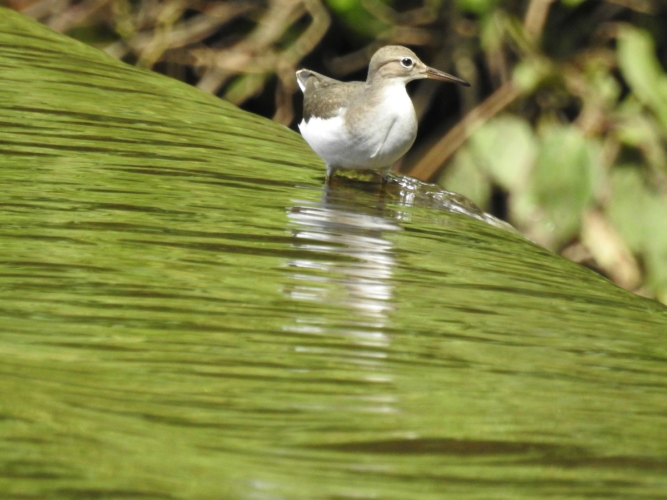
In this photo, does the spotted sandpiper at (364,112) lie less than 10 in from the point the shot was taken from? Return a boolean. False
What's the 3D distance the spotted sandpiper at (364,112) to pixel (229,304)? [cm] 29.9 cm.
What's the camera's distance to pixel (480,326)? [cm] 56.6 cm.
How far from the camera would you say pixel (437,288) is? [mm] 599 mm.
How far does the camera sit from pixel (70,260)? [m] 0.578 m.
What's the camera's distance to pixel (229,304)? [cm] 56.0 cm.
